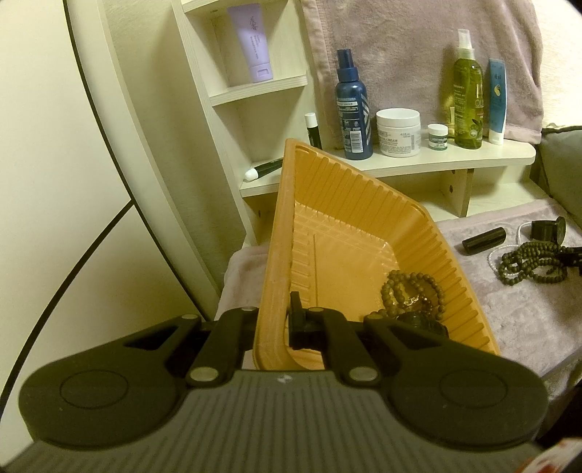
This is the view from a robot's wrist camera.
less depth (the spot at pixel 100,196 vs the spot at pixel 62,273) = the spot at pixel 62,273
the spot at pixel 72,279 range from camera = 279 mm
deeper object, the spot at pixel 54,209 vs the spot at pixel 183,229 = the spot at pixel 183,229
the spot at pixel 333,261 camera range = 257 mm
